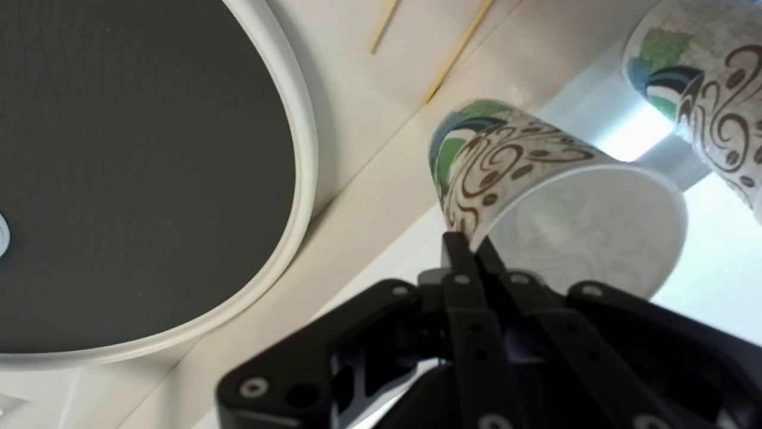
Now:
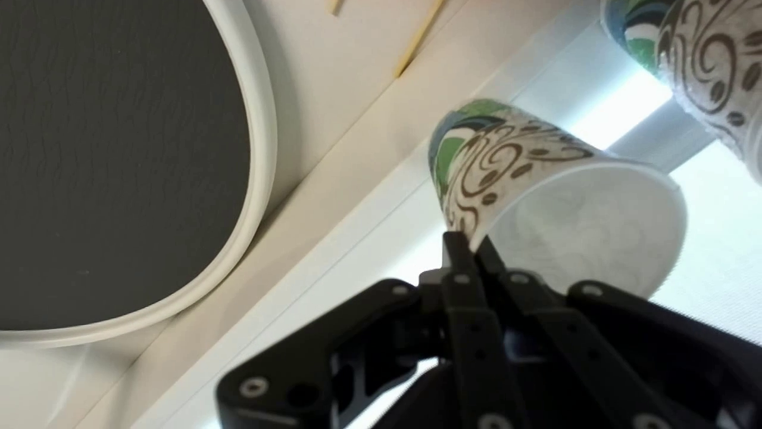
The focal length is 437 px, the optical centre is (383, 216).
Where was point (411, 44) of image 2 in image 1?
[439, 74]
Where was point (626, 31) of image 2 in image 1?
[648, 87]
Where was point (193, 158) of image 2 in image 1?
[243, 189]
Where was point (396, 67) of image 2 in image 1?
[425, 93]
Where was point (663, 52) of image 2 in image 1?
[684, 115]
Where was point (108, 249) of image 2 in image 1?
[160, 273]
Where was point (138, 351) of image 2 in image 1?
[179, 357]
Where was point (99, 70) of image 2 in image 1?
[160, 119]
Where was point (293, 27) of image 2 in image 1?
[334, 66]
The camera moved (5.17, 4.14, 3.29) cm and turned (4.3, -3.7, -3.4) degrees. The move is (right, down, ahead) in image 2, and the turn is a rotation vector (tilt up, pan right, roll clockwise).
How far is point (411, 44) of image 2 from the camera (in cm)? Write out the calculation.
Match in image 1: (439, 74)
Lens distortion: small
Without the rotation = (439, 74) rotated by (-4.3, 3.7, 3.4) degrees = (474, 112)
Disparity in y = 112 - 44 = 68 px
Pixels from centre = 112 - 216 = -104 px
Depth = (focal length × move down - pixels from centre × move ahead) / disparity = (437 × 4.14 - (-104) × 3.29) / 68 = (1809.18 - (-342.16)) / 68 = 2151.34 / 68 = 31.6 cm
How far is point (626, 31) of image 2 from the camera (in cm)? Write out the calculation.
Match in image 1: (648, 87)
Lens distortion: small
Without the rotation = (648, 87) rotated by (-4.3, 3.7, 3.4) degrees = (689, 134)
Disparity in y = 134 - 31 = 103 px
Pixels from centre = 134 - 216 = -82 px
Depth = (focal length × move down - pixels from centre × move ahead) / disparity = (437 × 4.14 - (-82) × 3.29) / 103 = (1809.18 - (-269.78)) / 103 = 2078.96 / 103 = 20.2 cm
